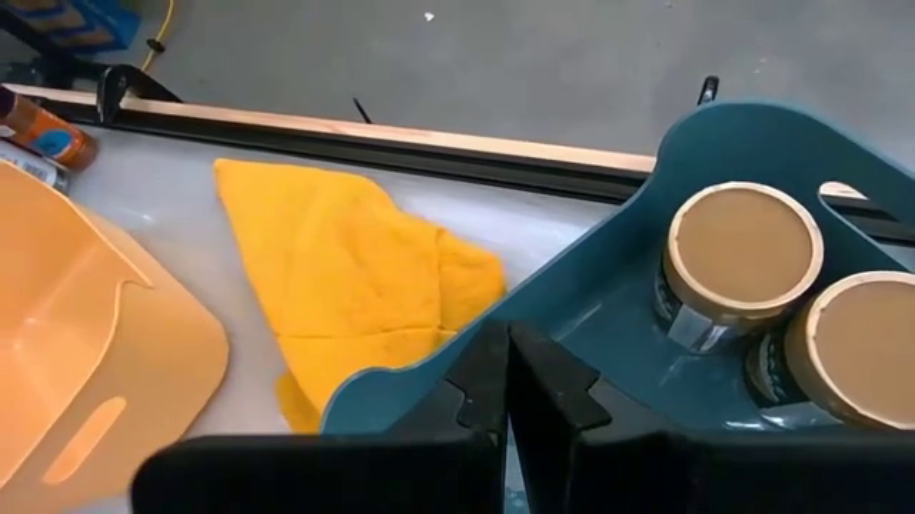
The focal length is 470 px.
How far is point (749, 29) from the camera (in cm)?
130.7
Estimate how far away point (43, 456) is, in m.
0.26
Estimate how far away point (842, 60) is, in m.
1.20
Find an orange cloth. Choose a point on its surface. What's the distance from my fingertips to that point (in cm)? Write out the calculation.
Where the fingertips would meet: at (510, 337), depth ~ 10.9 cm
Orange cloth: at (373, 284), depth ~ 31.8 cm
Forward = object depth - fingertip depth = 31.8 - 10.9 = 20.9 cm
Right of the fingertips ~ -7.3 cm
Down from the fingertips ~ -0.1 cm
Straight-line distance = sqrt(forward**2 + right**2 + down**2) = sqrt(20.9**2 + (-7.3)**2 + (-0.1)**2) = 22.1 cm
